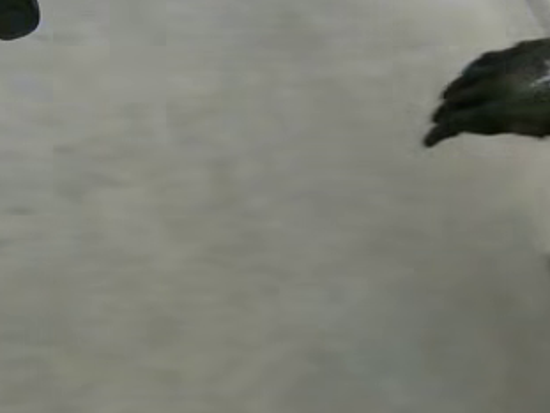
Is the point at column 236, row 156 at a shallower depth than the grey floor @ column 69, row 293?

no

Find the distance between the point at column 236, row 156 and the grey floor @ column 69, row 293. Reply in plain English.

My estimate is 37.1 cm.

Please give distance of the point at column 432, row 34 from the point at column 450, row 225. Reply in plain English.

59.6 cm or so.

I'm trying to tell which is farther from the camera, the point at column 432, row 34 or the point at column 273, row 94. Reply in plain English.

Probably the point at column 432, row 34.

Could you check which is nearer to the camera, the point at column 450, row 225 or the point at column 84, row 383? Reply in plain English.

I'd say the point at column 84, row 383.

